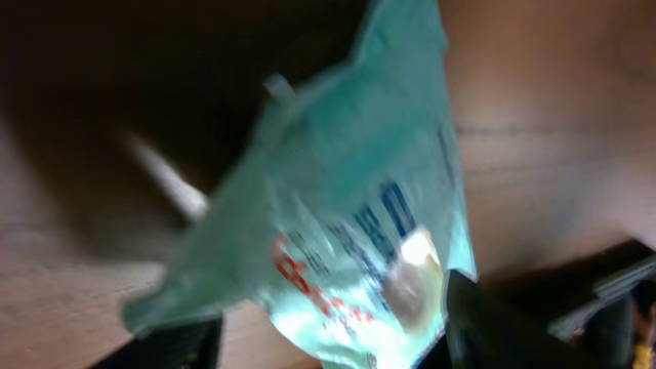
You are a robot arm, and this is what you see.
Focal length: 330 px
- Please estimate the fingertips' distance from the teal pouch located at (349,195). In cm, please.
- ~4.6 centimeters.
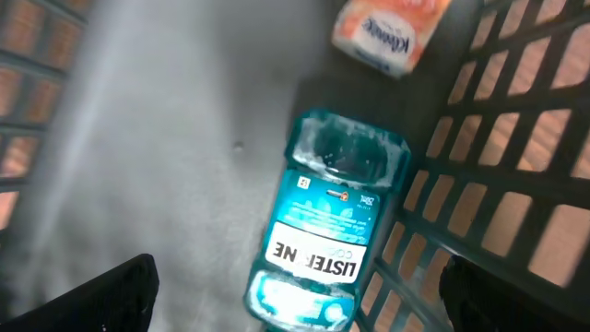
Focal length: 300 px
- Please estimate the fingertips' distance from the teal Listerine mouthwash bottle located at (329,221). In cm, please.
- ~8.9 centimeters.
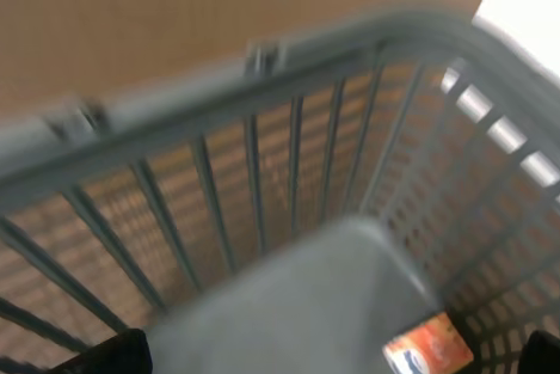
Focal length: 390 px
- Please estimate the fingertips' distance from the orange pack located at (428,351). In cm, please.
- ~33.5 centimeters.
